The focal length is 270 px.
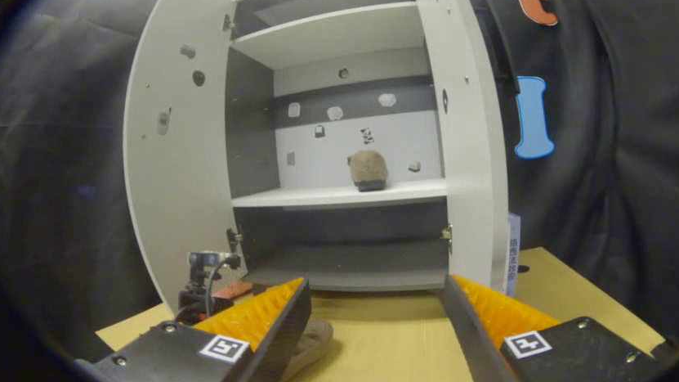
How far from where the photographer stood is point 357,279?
50.9cm

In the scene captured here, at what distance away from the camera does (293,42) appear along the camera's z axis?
0.60 m

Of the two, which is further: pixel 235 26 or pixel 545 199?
pixel 545 199

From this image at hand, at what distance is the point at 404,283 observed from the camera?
46.4 cm

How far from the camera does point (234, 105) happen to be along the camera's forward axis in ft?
2.01

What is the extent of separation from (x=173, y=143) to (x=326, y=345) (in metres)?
0.50

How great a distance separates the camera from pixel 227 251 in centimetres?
53.2

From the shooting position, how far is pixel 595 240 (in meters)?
0.67

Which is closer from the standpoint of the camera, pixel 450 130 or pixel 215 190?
pixel 450 130

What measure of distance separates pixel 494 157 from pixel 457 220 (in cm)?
21.5

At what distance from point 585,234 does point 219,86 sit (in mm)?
1357

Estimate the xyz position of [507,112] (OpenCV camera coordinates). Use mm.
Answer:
(544, -287, 689)

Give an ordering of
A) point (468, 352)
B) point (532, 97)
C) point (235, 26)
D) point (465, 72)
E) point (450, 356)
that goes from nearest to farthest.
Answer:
point (468, 352) → point (465, 72) → point (450, 356) → point (235, 26) → point (532, 97)

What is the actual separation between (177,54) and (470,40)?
1.688 ft

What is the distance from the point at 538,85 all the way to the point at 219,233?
1071 millimetres

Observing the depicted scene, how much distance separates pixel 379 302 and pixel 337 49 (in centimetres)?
79.4

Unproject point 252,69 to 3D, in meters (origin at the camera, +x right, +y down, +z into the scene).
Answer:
(-0.278, -0.406, 0.682)

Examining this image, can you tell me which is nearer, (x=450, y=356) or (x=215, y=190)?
(x=450, y=356)

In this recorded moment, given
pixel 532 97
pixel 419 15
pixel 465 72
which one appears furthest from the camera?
pixel 532 97

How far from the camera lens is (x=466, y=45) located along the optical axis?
0.19 m

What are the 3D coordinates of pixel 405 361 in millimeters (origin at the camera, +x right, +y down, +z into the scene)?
(101, 346, 360)

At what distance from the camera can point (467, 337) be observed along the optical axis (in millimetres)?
94

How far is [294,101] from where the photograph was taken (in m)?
0.80
